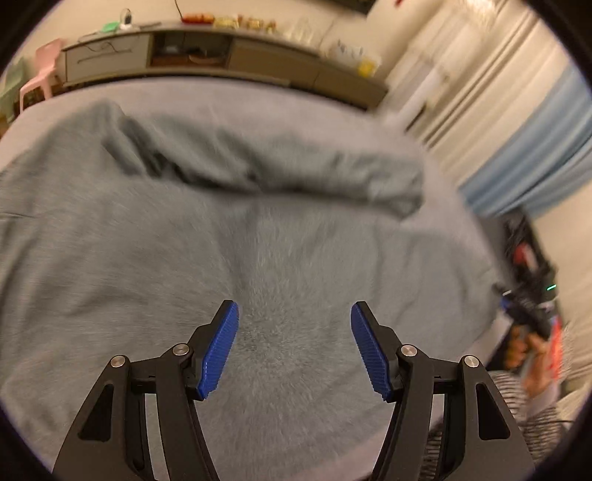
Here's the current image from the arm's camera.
Which one is closer to the lens, pixel column 380, row 281 or the long low cabinet near column 229, row 59, in this image?
Options: the long low cabinet near column 229, row 59 | pixel column 380, row 281
-> pixel column 380, row 281
Please tell me the depth of the grey-green long-sleeved garment near column 155, row 237 as seen from the camera.
Options: 32.6cm | 20.4cm
-> 20.4cm
Quick check: how far is the grey-green long-sleeved garment near column 155, row 237 from pixel column 306, row 61?
Options: 303.9cm | 630.9cm | 70.5cm | 146.4cm
-> 146.4cm
